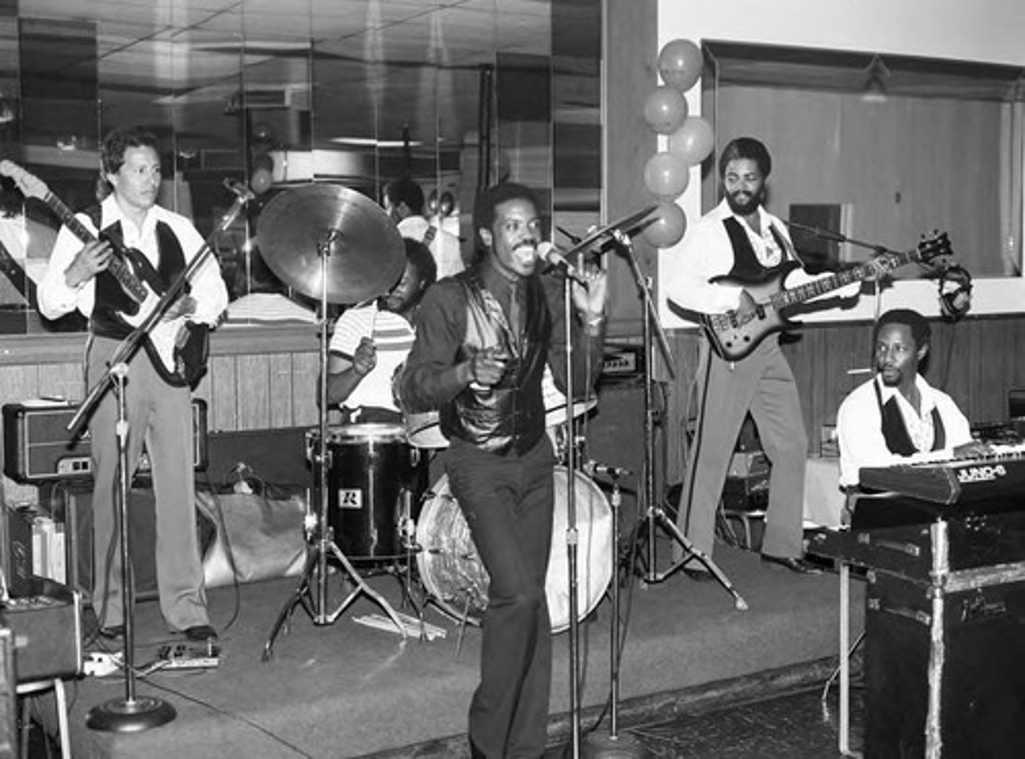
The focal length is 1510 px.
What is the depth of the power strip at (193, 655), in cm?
559.0
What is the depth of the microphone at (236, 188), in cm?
487.5
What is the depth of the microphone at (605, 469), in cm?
618.8
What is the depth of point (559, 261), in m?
4.42
